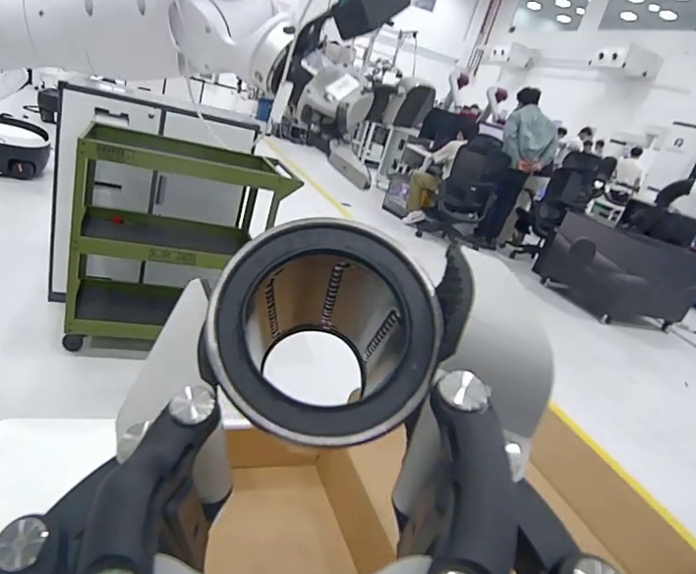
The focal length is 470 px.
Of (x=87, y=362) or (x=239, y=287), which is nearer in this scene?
(x=239, y=287)

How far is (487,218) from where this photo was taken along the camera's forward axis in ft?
13.77

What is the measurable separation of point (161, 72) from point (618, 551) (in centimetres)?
68.0

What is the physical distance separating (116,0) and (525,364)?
489 mm

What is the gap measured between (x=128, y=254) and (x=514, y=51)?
635.5 centimetres

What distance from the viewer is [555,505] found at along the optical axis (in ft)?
1.71

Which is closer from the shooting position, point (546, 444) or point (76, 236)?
point (546, 444)

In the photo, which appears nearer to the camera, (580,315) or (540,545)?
(540,545)

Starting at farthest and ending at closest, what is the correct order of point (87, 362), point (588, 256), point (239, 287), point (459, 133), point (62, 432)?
point (459, 133) > point (588, 256) > point (87, 362) > point (62, 432) > point (239, 287)

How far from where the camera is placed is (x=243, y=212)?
5.817 ft

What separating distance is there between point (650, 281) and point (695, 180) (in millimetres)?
693

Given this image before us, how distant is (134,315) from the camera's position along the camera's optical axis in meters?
1.66

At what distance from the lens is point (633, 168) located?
3592 millimetres

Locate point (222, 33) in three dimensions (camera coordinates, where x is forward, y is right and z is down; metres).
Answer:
(0.440, -0.123, -0.245)

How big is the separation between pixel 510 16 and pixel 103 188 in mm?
6680

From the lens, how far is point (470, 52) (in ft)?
21.03

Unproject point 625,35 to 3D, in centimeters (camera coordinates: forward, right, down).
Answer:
(577.8, 337.5, -305.8)

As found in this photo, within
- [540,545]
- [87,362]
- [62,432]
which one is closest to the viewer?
[540,545]

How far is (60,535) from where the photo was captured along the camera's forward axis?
0.07 meters

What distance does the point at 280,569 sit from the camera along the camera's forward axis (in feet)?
1.61

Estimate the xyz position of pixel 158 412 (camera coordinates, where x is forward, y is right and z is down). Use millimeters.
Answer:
(87, -37, 24)

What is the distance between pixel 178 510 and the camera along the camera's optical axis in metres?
0.08

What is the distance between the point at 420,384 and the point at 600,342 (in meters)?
3.41
